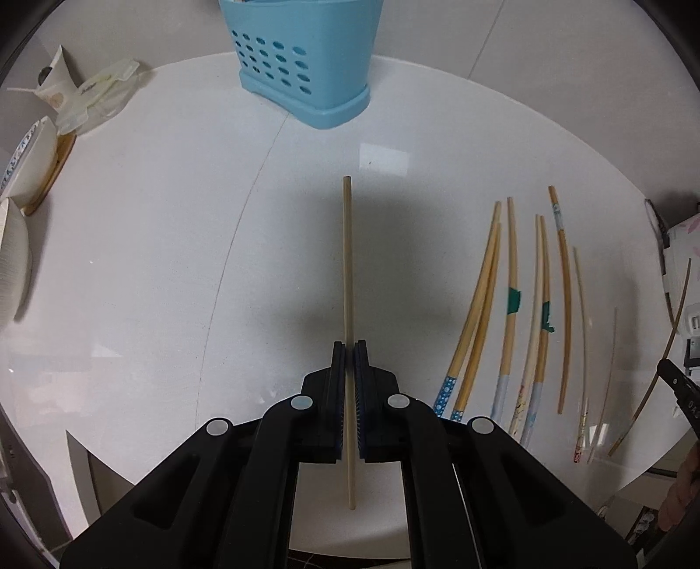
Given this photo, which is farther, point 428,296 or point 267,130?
point 267,130

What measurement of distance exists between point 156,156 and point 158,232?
10.2 cm

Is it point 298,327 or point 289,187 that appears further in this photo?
point 289,187

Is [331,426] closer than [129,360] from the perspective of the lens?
Yes

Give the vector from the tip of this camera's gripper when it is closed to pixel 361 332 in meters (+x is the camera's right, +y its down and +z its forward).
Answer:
(0.010, -0.003, 0.057)

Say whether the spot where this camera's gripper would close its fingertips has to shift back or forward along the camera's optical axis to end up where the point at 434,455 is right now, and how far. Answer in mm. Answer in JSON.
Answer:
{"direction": "back", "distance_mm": 79}

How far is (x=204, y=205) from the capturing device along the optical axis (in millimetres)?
203

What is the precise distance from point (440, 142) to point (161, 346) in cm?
31.3

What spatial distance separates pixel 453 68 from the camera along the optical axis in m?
0.246

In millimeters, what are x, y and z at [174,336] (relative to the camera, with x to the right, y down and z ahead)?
(-137, 38, 180)

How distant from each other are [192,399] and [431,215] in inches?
9.52

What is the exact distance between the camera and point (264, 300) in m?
0.190

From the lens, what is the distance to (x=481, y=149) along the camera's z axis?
0.231 metres

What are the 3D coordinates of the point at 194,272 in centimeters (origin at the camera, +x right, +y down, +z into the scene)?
(-12.2, -1.3, 19.1)

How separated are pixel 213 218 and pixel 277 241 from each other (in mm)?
62

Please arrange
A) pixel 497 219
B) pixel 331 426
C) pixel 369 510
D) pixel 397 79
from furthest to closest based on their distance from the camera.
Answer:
pixel 397 79 → pixel 497 219 → pixel 369 510 → pixel 331 426

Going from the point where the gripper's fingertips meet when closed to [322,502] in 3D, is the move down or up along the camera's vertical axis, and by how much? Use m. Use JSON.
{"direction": "down", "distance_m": 0.131}

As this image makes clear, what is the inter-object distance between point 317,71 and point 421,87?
156 millimetres

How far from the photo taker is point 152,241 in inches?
7.67

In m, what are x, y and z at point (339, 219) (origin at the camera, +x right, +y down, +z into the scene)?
(-0.006, -0.053, 0.205)

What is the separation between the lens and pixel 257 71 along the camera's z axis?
0.197 metres

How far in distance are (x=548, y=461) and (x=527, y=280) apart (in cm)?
18.6

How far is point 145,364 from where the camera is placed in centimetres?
17.3

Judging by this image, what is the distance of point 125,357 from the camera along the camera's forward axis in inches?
6.79

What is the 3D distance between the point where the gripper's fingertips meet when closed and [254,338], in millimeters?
85

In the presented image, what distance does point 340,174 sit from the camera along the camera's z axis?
0.214 meters

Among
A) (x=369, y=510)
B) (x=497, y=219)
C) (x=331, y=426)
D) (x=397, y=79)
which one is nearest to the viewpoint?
(x=331, y=426)
